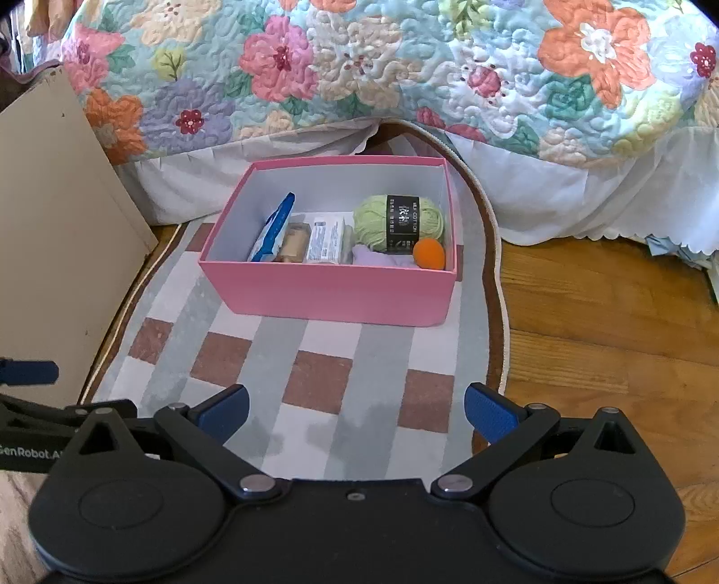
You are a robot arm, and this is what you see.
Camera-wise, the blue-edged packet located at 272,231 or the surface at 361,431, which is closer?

The surface at 361,431, it seems.

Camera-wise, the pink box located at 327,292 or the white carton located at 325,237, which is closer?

The pink box, it seems.

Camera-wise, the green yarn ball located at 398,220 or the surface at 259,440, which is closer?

The surface at 259,440, it seems.

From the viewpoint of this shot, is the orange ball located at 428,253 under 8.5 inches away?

No.

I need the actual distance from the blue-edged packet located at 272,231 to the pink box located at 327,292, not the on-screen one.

Best guess: 136 millimeters.

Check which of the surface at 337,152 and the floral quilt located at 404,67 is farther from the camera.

It's the surface at 337,152.

